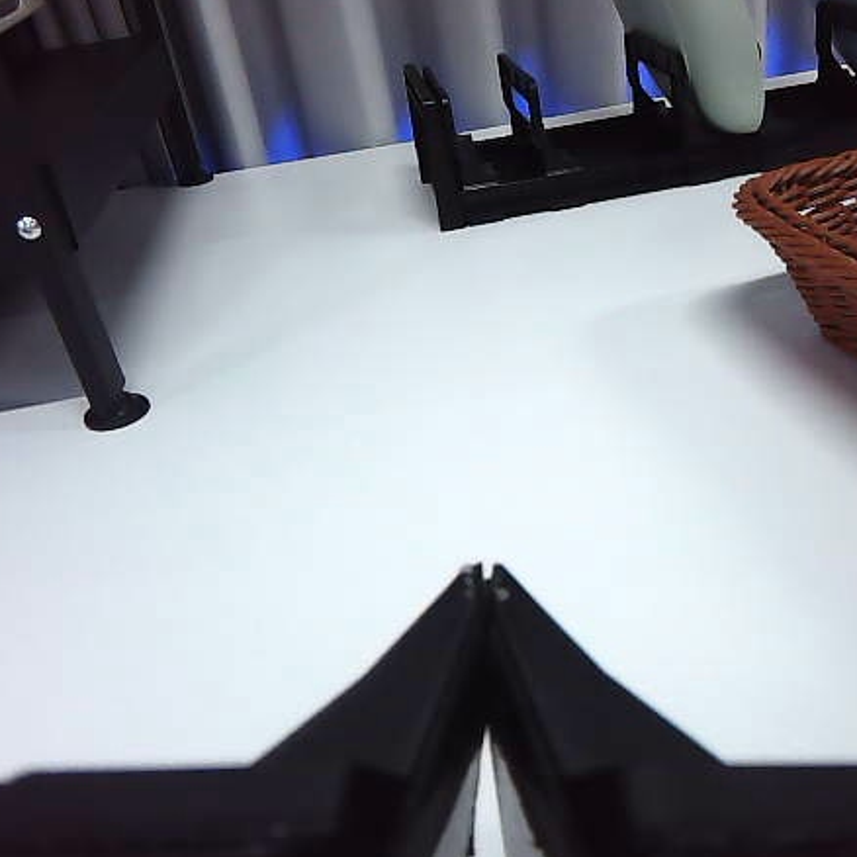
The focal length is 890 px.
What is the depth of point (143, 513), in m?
0.342
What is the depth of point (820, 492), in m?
0.307
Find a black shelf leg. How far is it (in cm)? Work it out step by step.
Location: (114, 409)
Edges: (45, 269), (122, 424)
Apparent size = sqrt((122 - 45)^2 + (424 - 269)^2) = 173 px
Real size: about 7.6 cm
Depth = focal length * real size / apparent size = 890 * 7.6 / 173 = 39.1 cm
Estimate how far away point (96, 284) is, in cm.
54.9
